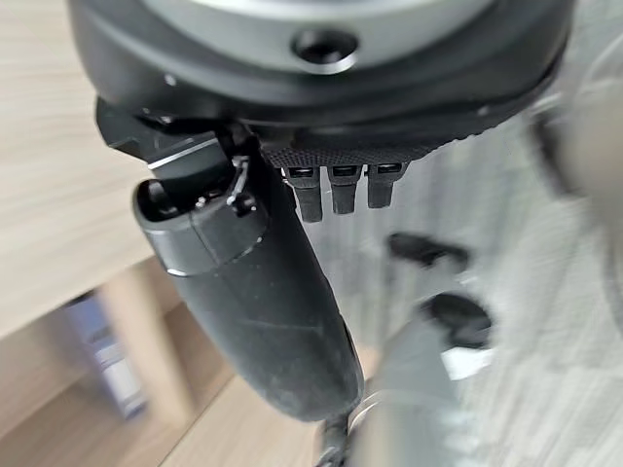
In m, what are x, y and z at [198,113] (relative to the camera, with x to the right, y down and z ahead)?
(-0.019, -0.022, 0.050)

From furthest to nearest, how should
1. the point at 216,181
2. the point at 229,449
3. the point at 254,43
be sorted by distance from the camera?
the point at 229,449, the point at 216,181, the point at 254,43

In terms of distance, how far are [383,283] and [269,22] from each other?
71.7 centimetres

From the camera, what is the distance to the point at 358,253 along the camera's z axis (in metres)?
0.720

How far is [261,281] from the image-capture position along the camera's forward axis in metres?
0.064

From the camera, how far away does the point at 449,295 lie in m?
0.503

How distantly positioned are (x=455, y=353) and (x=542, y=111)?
1.018 ft

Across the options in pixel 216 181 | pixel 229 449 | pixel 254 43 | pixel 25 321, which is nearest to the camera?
pixel 254 43

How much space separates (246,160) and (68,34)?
0.341 m

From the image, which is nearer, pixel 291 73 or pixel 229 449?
pixel 291 73

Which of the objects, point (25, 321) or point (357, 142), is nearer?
point (357, 142)

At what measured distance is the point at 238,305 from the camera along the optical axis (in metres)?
0.064

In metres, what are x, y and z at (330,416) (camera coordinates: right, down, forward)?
(0.006, 0.050, 0.085)

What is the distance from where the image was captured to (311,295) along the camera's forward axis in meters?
0.072

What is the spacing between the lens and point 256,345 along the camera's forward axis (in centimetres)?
6.9

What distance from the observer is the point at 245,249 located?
0.060 m

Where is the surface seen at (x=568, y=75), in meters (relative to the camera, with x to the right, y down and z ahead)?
(0.272, -0.177, 0.308)

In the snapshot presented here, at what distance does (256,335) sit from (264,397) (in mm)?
24

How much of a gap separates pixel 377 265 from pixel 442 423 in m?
0.484

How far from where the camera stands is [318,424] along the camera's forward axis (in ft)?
2.035

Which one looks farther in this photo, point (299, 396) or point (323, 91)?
point (299, 396)

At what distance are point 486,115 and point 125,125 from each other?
2.59 inches

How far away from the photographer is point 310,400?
80mm
